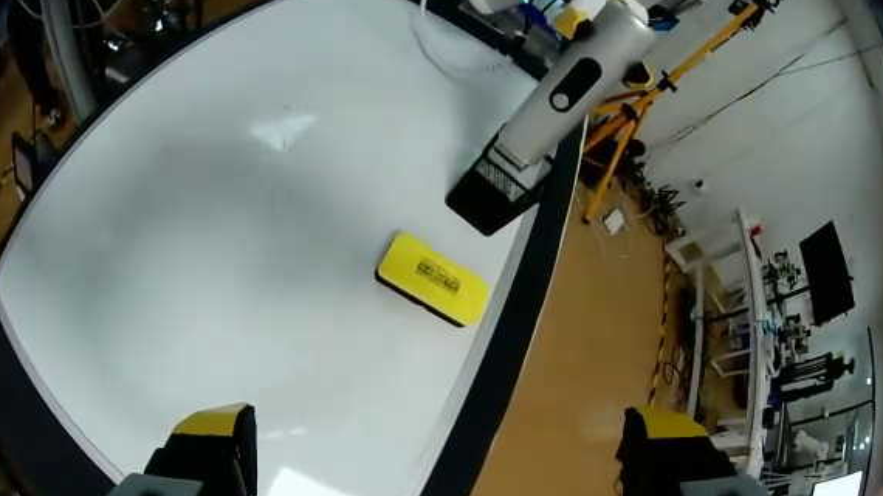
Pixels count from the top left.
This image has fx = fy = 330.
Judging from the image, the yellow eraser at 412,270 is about 0.109 metres long.
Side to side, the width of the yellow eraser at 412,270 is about 0.053 metres.
